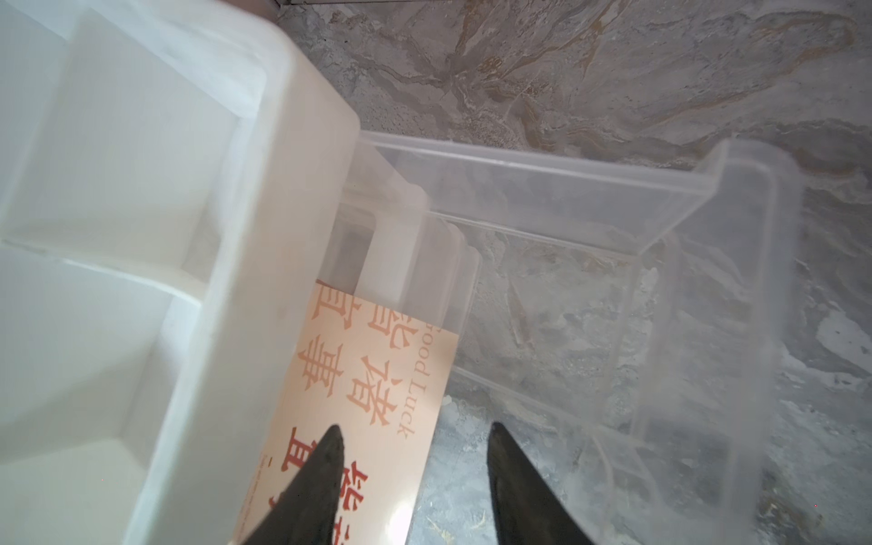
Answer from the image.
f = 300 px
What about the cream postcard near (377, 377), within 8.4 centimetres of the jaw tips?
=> Yep.
